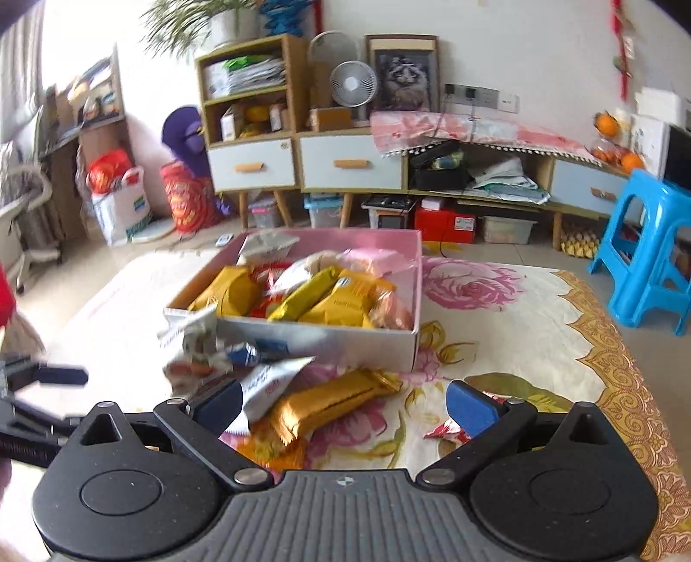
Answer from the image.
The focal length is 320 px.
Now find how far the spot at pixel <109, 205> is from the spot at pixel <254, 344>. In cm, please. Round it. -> About 160 cm apart.
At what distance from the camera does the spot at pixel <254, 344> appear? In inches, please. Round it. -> It's about 11 in away.
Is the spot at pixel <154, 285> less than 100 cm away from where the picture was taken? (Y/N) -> Y
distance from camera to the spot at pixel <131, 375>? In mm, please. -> Looks like 278 mm.
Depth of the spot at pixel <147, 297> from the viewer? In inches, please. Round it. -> The spot at pixel <147, 297> sits about 16 in away.
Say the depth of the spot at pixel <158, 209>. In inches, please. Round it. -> It's about 62 in away.
